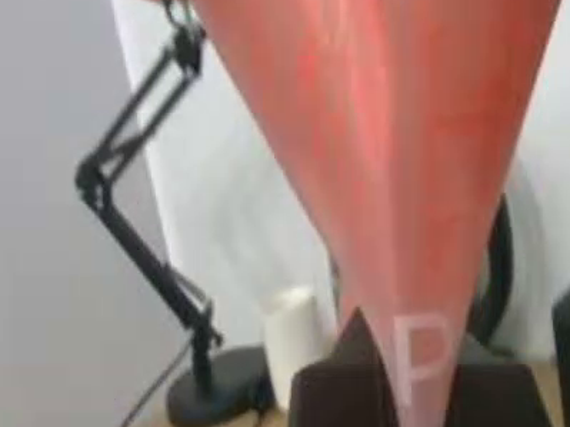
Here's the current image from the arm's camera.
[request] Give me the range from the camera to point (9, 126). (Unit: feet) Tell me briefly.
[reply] It's about 4.0 feet away.
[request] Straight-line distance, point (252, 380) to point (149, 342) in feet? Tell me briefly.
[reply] Estimated: 1.7 feet.
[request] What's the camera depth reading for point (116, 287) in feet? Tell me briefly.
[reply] Approximately 4.3 feet.
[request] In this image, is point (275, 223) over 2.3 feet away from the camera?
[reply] yes
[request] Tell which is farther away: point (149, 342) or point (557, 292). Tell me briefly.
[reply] It's point (149, 342).
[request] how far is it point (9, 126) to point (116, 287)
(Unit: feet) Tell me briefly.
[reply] Best guess: 0.9 feet.
